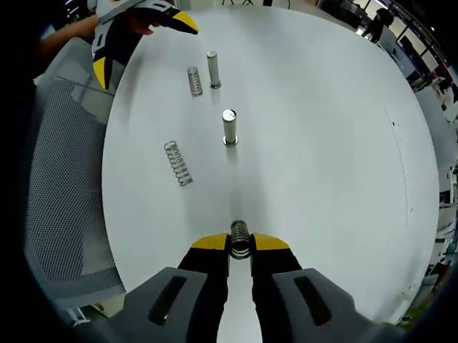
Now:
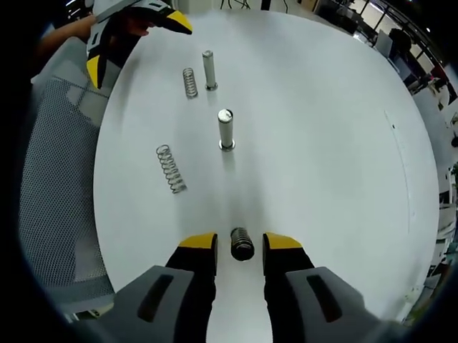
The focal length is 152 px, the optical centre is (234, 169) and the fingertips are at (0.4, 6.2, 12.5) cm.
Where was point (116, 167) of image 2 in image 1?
[124, 163]
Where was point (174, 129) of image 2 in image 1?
[180, 125]
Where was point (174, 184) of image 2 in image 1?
[181, 177]
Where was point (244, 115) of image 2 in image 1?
[247, 112]
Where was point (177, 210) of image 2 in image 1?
[184, 202]
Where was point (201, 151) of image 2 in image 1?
[206, 146]
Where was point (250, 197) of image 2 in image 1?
[253, 191]
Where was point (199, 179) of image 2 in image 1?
[205, 173]
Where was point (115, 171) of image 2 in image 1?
[124, 167]
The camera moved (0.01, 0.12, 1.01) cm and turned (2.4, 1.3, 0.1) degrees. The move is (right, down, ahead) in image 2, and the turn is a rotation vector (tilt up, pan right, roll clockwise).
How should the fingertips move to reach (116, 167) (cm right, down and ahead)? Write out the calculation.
Match in image 1: (124, 163)
Lens distortion: too large to triangulate
Estimated depth ≈ 15.2 cm
Right of the camera ≈ -15.2 cm
Down from the camera ≈ -0.2 cm
Offset = (right, down, depth) - fingertips = (-15.2, -0.2, 15.2) - (0.4, 6.2, 12.5) = (-15.6, -6.4, 2.7) cm
Between the fingers? no
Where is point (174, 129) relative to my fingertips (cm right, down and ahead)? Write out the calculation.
Match in image 1: (180, 125)
Lens distortion: small
With the camera's turn undone = (180, 125) rotated by (-2.4, -1.3, -0.1) degrees = (177, 132)
Shift in x = 177 - 174 = 3 px, too small to triangulate
Estimated depth ≈ 16.5 cm
Right of the camera ≈ -7.0 cm
Down from the camera ≈ -4.7 cm
Offset = (right, down, depth) - fingertips = (-7.0, -4.7, 16.5) - (0.4, 6.2, 12.5) = (-7.4, -10.9, 4.0) cm
Between the fingers? no
